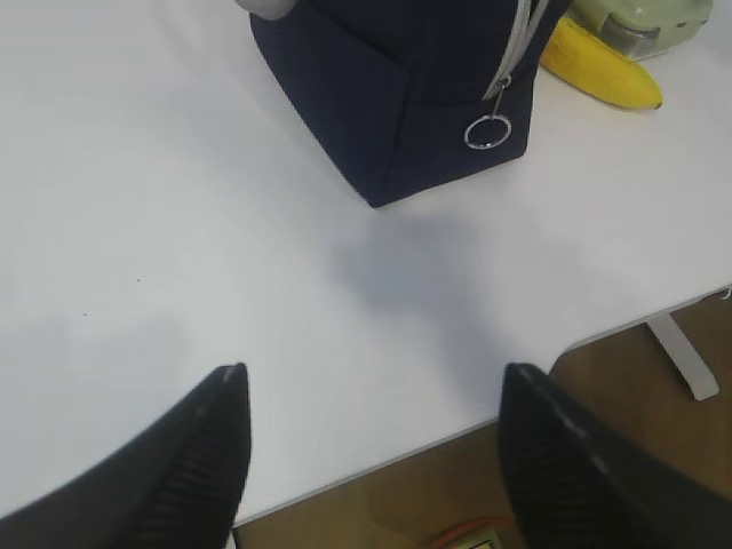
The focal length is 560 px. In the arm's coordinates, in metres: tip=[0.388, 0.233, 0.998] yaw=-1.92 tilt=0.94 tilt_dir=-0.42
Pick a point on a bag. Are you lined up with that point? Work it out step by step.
Bag: pixel (402, 90)
Spot straight below the gripper: (329, 533)
Error right in the picture ≈ 0.026 m
Error up in the picture ≈ 0.217 m
Picture right, in the arm's axes = (cos(yaw), sin(yaw)) = (cos(-1.92), sin(-1.92)) = (-0.342, -0.940)
Picture up, in the arm's axes = (-sin(yaw), cos(yaw)) = (0.940, -0.342)
Move = error right × picture right + error up × picture up = 0.026 × (-0.342, -0.940) + 0.217 × (0.940, -0.342) = (0.195, -0.099) m
Goal = tip + move = (0.388, 0.233) + (0.195, -0.099) = (0.583, 0.134) m
Distance to move = √(0.195² + (-0.099)²) = 0.219 m
Lined up (within 0.02 m)? 0.219 ≥ 0.02, so no
